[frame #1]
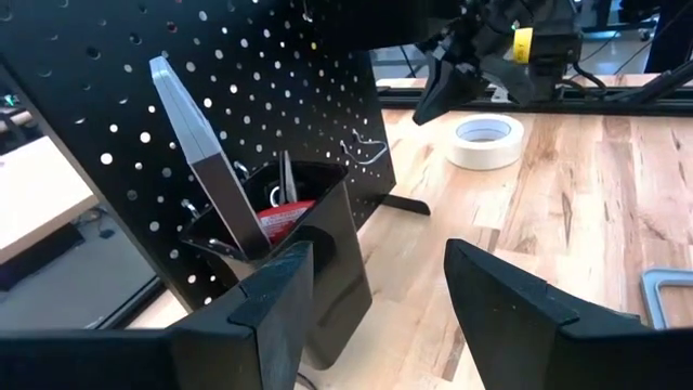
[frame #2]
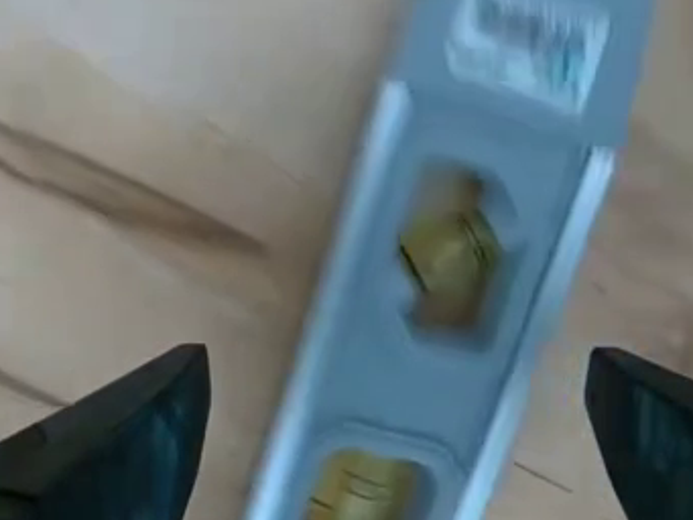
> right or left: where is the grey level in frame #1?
Left
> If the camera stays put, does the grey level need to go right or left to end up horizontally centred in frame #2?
Left
